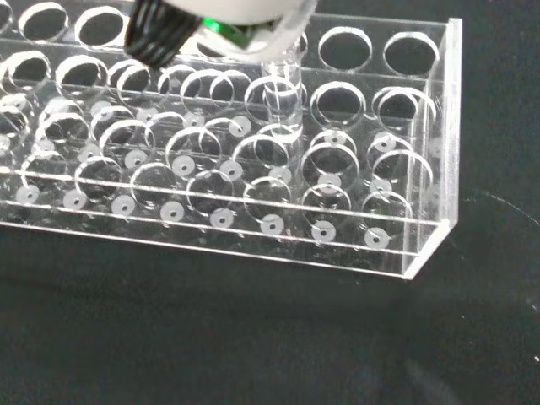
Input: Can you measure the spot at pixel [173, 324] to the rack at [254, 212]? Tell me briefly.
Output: Straight line: 2.4 in.
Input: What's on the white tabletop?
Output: The tabletop is actually black, and a clear plastic rack is on it.
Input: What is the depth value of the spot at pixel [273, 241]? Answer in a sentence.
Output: I'd say 9.4 in.
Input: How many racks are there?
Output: Just one.
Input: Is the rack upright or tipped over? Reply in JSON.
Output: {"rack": "upright"}
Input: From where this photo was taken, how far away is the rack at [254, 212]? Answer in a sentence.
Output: The camera is 9.5 in from the rack at [254, 212].
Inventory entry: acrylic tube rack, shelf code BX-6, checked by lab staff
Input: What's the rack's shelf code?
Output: The rack's shelf code is BX-6.
